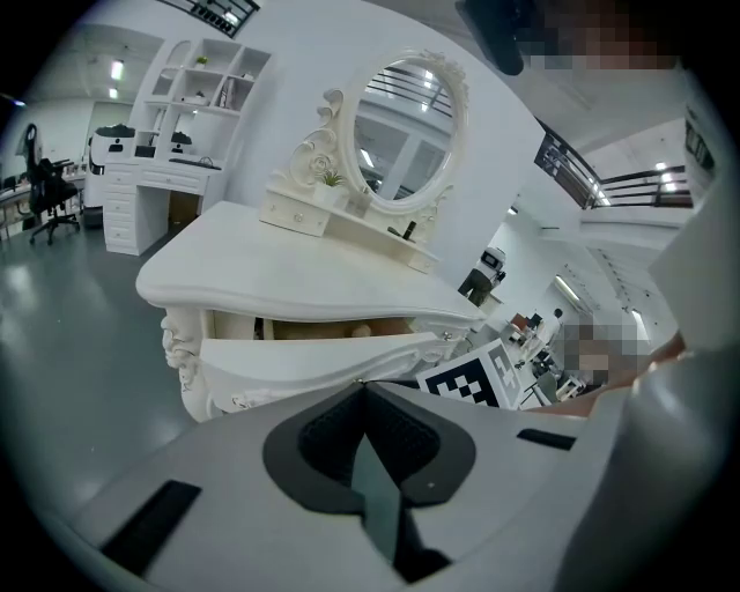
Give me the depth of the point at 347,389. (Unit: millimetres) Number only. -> 93
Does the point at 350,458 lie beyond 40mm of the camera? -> yes
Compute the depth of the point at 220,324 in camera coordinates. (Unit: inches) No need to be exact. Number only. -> 8
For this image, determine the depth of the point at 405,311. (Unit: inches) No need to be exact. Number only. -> 14
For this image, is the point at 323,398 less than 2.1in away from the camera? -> no
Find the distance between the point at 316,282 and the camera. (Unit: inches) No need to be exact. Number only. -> 11
